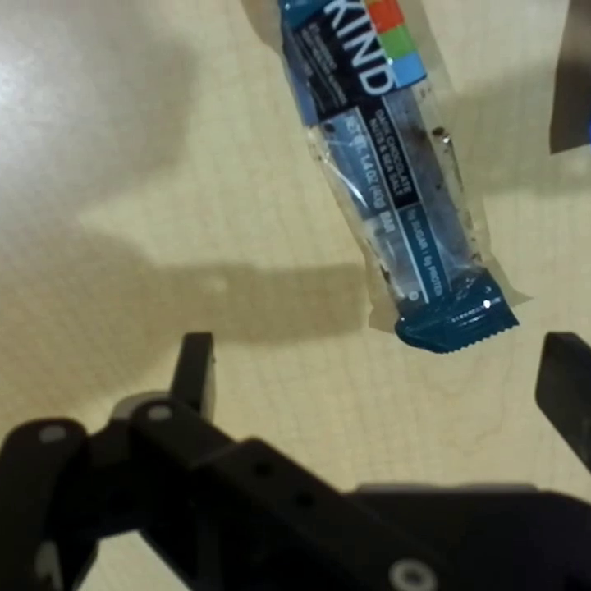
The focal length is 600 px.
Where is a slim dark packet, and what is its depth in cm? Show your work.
Position in the image: (356, 71)
Edge pixels: (332, 187), (451, 145)
Size in pixels = √((451 − 332)² + (187 − 145)²) = 126 px
True size ≈ 4.4 cm
Depth = focal length × true size / size in pixels = 600 × 4.4 / 126 = 21.0 cm
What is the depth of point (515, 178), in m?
0.222
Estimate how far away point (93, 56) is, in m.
0.210
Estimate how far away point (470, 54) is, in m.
0.203
